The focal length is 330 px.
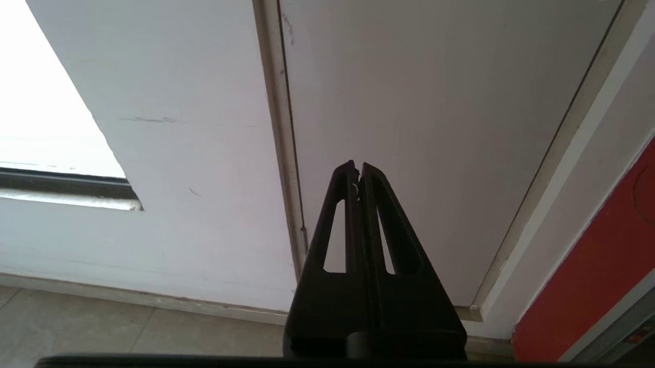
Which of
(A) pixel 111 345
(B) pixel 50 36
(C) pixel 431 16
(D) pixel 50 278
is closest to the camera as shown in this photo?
(C) pixel 431 16

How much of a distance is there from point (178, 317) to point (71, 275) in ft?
1.396

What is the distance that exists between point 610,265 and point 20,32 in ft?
4.007

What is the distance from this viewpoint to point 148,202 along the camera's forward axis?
85.5cm

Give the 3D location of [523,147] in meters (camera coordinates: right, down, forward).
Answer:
(0.367, -0.078, 0.631)

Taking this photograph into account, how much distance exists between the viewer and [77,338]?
1.173m

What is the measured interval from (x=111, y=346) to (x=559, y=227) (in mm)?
1386

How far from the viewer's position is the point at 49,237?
1.058 meters

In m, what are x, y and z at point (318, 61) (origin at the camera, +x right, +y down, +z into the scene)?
(-0.019, -0.223, 0.582)

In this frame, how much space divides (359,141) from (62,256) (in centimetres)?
112.0

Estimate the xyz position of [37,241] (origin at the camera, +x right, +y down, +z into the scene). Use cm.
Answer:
(-95.9, 17.2, 108.8)

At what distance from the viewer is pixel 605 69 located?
1.699 ft

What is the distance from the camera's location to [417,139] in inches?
25.70

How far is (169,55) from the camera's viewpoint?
581mm

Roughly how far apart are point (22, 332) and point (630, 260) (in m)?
1.780

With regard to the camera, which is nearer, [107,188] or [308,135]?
[308,135]

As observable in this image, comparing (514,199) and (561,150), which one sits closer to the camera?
(561,150)

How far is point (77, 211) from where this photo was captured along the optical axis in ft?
3.069

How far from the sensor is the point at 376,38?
1.774ft

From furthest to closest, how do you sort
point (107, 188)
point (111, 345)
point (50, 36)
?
point (111, 345) > point (107, 188) > point (50, 36)

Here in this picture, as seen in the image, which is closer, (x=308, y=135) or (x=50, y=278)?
(x=308, y=135)

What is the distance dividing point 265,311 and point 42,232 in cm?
75.0

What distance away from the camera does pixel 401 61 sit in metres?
0.559
